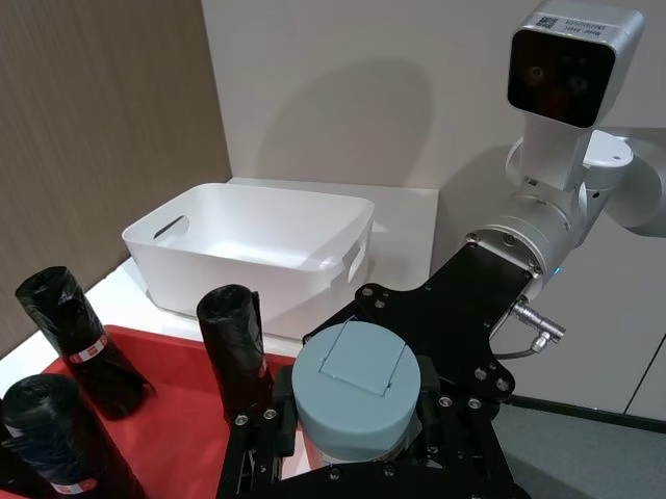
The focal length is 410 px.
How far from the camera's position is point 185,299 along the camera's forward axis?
0.534m

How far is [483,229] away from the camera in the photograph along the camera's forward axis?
254 millimetres

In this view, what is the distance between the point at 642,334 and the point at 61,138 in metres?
1.234

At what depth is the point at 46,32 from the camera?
515 mm

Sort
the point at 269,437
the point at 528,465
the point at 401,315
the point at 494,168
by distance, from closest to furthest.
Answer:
the point at 269,437
the point at 401,315
the point at 494,168
the point at 528,465

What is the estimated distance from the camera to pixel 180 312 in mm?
563

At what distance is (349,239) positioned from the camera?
64.1 cm

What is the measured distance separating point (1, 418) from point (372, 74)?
75.6cm

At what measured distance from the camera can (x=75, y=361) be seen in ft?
1.188

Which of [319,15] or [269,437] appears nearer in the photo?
[269,437]

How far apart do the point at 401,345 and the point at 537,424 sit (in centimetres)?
123.7

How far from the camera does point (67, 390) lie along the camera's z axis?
24.8cm

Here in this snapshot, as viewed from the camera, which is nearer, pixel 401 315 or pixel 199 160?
pixel 401 315

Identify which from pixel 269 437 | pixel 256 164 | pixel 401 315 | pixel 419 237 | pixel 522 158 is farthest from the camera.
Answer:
pixel 256 164

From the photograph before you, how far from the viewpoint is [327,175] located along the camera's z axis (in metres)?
0.924

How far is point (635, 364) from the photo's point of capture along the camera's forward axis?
101.7 centimetres

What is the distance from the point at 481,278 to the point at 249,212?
19.35 inches

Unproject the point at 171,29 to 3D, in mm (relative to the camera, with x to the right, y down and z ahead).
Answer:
(-296, -389, 733)

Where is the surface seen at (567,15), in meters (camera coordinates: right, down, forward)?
(0.092, -0.092, 0.161)

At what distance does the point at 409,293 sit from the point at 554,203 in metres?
0.121

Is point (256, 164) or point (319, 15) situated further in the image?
point (256, 164)

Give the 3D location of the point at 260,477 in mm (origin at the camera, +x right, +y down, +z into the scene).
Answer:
(-25, 78, 137)

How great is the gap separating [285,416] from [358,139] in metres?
0.769
